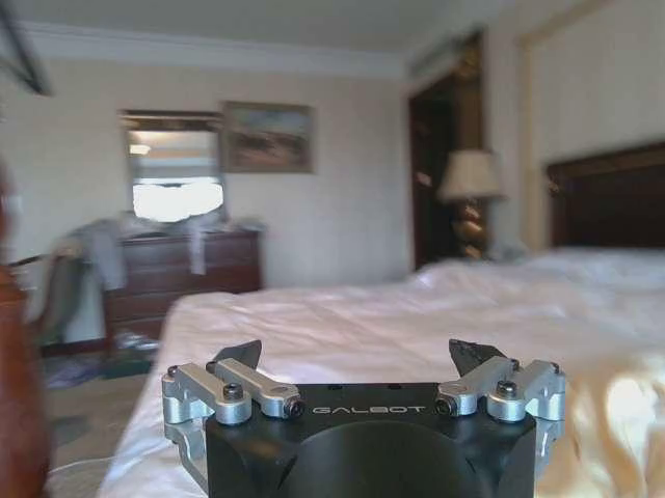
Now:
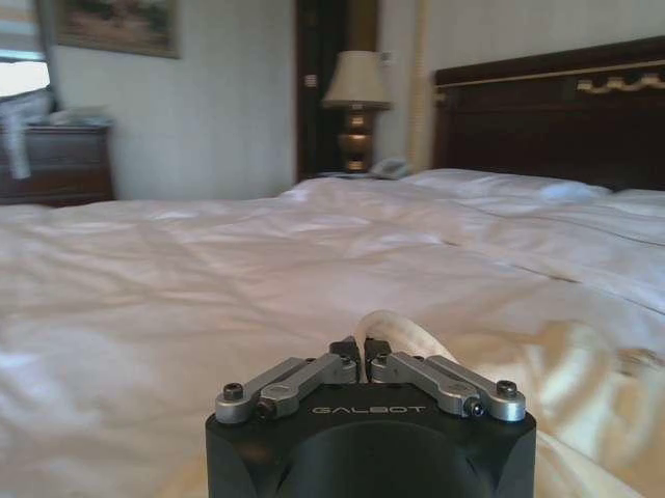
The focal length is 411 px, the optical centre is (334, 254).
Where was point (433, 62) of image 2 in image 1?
[543, 155]
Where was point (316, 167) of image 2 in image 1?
[432, 252]
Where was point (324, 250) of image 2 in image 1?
[460, 321]
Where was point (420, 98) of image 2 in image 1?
[532, 187]
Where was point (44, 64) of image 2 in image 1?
[220, 187]
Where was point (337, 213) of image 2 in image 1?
[464, 293]
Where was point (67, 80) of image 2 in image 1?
[234, 198]
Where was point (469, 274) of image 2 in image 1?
[591, 338]
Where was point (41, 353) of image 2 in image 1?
[291, 377]
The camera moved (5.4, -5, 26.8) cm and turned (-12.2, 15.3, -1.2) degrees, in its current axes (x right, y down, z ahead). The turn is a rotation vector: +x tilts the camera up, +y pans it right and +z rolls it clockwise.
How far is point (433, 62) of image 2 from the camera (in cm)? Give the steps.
Match in image 1: (543, 155)
Lens distortion: small
Corrected for the turn = (543, 155) rotated by (12.2, -15.3, 1.2) degrees = (431, 74)
Parallax in y = 74 − 62 = 12 px
Pixels from centre = 74 − 254 = -180 px
Depth = (focal length × move down − pixels from centre × move ahead) ÷ parallax = (411 × (-5) − (-180) × 26.8) ÷ 12 = (-2055 − (-4824)) ÷ 12 = 2769 ÷ 12 = 230.8 cm
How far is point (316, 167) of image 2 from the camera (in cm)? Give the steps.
Match in image 1: (432, 252)
Lens distortion: small
Corrected for the turn = (432, 252) rotated by (12.2, -15.3, 1.2) degrees = (322, 165)
Parallax in x = 322 − 316 = 6 px, too small to triangulate
Depth ≈ 374.7 cm
